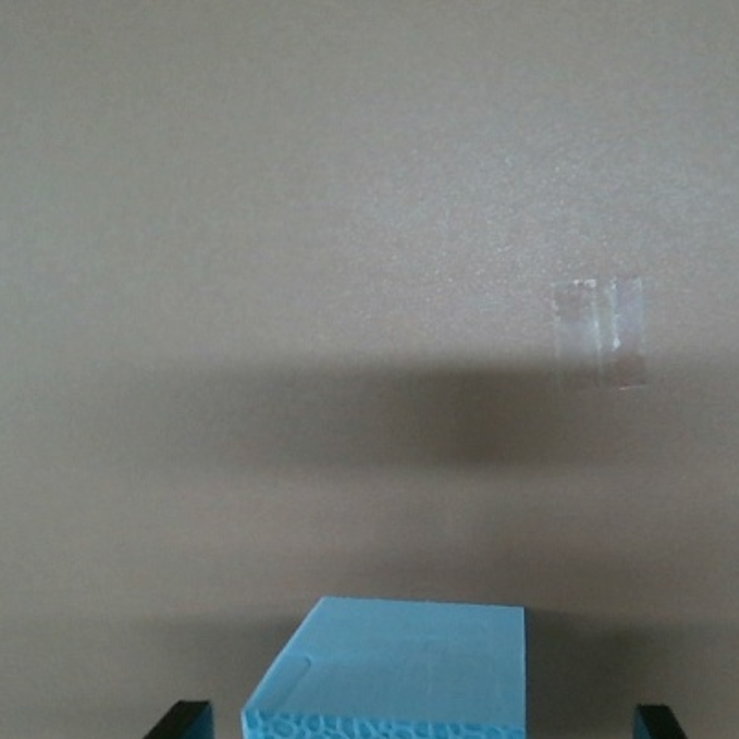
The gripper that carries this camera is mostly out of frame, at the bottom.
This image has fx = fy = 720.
How far is it from the fingertips to the blue block at [388, 738]?
(1) 6 centimeters
(2) 2 centimeters
(3) 1 centimeter
(4) 3 centimeters
3

